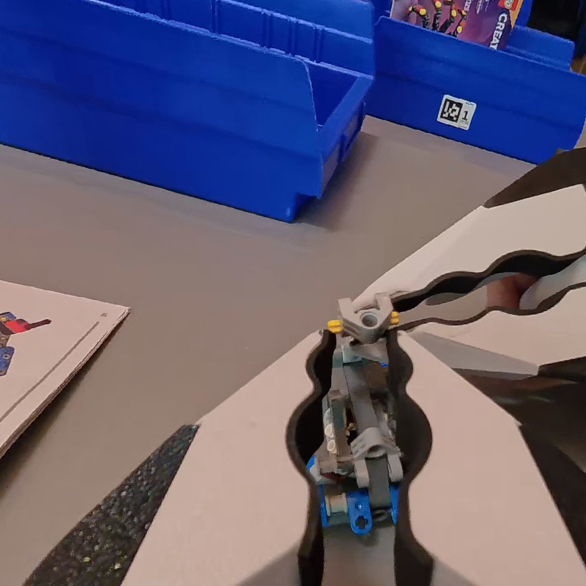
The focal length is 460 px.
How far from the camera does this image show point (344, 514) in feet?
0.510

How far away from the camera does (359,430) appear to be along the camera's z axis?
0.512 ft

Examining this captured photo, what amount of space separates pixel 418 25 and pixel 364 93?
23.4 centimetres

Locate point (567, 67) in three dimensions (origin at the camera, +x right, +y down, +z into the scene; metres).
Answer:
(0.396, -0.312, 0.687)

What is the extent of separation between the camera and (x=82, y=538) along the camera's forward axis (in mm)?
71

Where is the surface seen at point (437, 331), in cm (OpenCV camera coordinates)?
(4.8, 1.4, 14.8)

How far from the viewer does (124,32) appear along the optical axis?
304 millimetres

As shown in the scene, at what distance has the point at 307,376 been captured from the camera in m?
0.110

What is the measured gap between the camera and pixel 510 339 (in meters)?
0.148

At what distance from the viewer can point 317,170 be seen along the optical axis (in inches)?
12.38

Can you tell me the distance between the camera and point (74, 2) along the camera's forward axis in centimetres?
30.2

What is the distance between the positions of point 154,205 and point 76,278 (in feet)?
0.292

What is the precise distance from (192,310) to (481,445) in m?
0.206

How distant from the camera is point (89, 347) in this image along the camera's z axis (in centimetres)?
23.2

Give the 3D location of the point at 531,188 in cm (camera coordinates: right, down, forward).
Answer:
(8.8, -3.6, 16.9)
